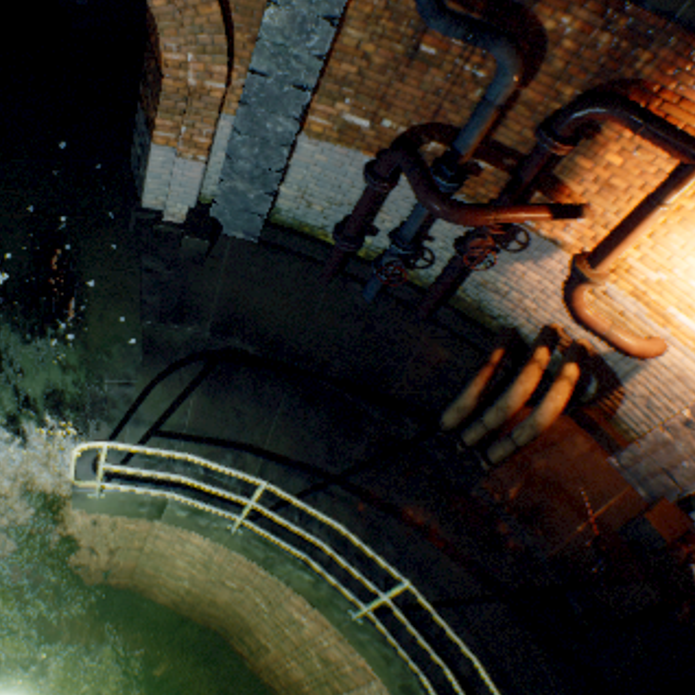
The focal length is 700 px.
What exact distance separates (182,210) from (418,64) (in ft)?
11.0

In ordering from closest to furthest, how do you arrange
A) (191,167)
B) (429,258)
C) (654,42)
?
(654,42)
(191,167)
(429,258)

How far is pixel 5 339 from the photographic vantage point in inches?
294

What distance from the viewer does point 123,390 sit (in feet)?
24.7

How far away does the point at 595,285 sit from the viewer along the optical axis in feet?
23.6

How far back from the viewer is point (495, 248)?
8.01m

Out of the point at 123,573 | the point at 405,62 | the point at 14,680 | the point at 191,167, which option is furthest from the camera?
the point at 14,680

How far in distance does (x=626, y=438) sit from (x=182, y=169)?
5.82 metres

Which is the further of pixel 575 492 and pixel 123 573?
pixel 123 573

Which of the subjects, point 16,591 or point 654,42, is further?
point 16,591

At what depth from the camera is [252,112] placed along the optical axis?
6968 mm

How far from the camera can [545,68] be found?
636 cm

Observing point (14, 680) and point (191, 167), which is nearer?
point (191, 167)

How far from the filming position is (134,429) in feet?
24.0

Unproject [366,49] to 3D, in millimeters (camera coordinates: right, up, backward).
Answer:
(156, 2877, -6536)

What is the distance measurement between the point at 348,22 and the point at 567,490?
5.64 meters

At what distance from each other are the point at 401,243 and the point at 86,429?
3.98m

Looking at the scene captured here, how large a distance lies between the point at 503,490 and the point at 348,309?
265 centimetres

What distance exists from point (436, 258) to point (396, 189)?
1043 millimetres

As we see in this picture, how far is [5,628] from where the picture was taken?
489 inches

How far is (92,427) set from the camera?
23.7 feet

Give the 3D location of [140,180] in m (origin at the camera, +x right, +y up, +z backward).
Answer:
(-2.60, 2.11, -8.27)

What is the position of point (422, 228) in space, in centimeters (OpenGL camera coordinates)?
(77, 135, -784)
